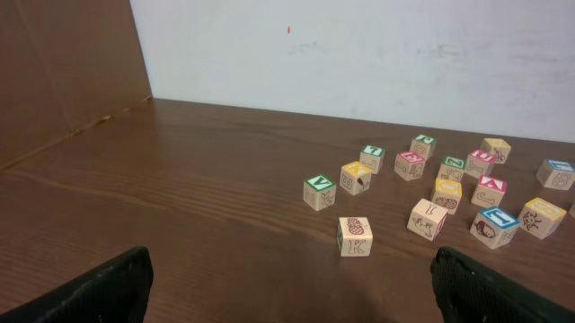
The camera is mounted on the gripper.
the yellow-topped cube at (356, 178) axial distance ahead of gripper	25.9 centimeters
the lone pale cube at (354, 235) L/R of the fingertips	right
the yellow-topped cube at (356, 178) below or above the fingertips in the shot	above
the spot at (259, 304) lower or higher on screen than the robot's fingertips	lower
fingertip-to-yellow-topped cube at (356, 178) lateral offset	right by 8.6 centimeters
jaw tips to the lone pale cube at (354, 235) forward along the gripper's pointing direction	15.8 centimeters
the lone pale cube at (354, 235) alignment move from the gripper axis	right by 6.5 centimeters, down by 12.1 centimeters
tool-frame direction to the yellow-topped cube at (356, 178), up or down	down
